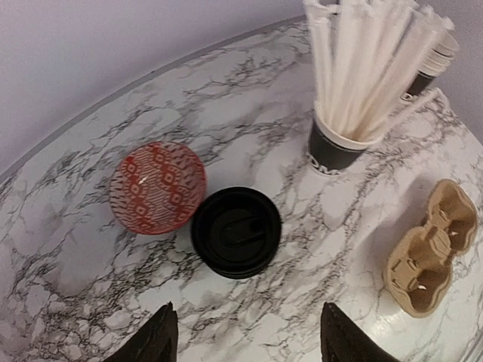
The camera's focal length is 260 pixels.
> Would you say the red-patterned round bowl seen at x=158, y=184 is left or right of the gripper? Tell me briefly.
Left, no doubt.
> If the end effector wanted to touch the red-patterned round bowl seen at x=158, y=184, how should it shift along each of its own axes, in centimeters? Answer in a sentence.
Shift 11.7 centimetres left, 4.6 centimetres down and 23.3 centimetres forward.
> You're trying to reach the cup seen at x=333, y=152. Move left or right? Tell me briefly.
Right, that's it.
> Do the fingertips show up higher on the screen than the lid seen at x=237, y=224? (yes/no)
No.
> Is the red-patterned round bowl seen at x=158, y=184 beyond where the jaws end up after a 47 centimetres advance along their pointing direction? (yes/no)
No.
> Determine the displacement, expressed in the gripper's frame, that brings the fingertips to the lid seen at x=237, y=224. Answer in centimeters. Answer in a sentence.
In the end effector's own frame, reaching the lid seen at x=237, y=224 takes a move of 1.1 centimetres left, 6.0 centimetres down and 16.3 centimetres forward.
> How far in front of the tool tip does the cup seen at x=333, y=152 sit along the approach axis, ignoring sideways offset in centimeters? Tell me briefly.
Looks like 20.7 centimetres.
